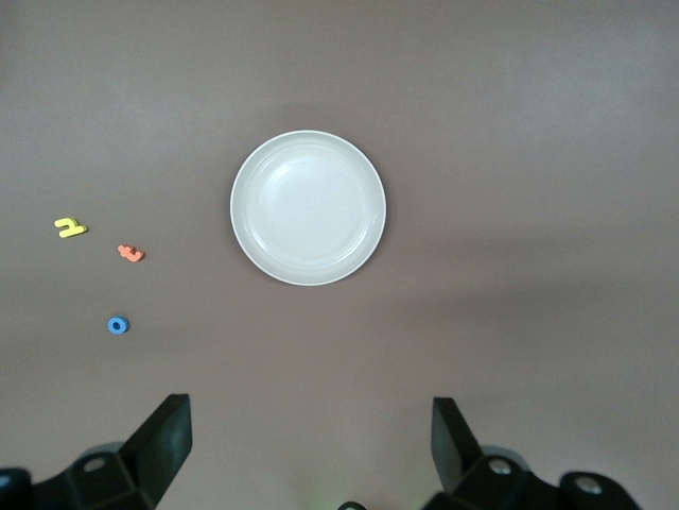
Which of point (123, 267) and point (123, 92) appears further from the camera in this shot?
point (123, 267)

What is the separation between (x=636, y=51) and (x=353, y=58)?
35.4 cm

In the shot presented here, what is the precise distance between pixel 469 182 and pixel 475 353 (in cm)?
24.4

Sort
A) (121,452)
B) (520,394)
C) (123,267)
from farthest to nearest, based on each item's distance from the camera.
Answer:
1. (520,394)
2. (123,267)
3. (121,452)

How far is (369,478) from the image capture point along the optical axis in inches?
25.09

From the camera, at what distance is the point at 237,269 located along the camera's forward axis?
56.5 cm

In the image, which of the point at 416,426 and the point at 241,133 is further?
the point at 416,426

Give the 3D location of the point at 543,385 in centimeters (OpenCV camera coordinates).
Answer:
(29.8, 19.0, 60.2)

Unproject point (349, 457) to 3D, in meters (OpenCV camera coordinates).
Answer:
(0.011, 0.308, 0.628)

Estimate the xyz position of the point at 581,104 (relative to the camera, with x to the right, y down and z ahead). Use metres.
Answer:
(0.308, -0.195, 0.523)

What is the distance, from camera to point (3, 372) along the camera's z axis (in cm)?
59.4

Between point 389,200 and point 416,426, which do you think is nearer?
point 389,200

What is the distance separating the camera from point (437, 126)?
526 mm

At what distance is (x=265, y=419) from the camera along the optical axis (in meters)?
0.614

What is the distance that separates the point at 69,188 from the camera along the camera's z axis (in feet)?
1.764

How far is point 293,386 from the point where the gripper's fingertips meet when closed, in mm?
461

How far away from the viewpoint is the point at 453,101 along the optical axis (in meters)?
0.520

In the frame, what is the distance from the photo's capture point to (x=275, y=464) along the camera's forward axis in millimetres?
631

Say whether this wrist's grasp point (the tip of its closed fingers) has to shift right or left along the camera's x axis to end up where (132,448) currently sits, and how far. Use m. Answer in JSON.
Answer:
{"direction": "left", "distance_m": 0.048}

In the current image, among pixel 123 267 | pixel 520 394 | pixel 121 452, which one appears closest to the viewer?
pixel 121 452

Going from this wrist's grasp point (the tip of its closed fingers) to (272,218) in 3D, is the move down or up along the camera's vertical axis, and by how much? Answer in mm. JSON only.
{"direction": "up", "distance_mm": 111}

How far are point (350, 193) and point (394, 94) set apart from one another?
5.37 inches

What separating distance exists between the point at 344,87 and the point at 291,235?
0.200 metres

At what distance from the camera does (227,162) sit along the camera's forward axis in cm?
53.4

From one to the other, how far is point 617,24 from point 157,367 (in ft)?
2.502

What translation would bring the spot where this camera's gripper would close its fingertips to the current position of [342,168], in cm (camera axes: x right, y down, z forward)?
(1.1, -17.4, 36.8)

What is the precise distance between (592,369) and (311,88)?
559 mm
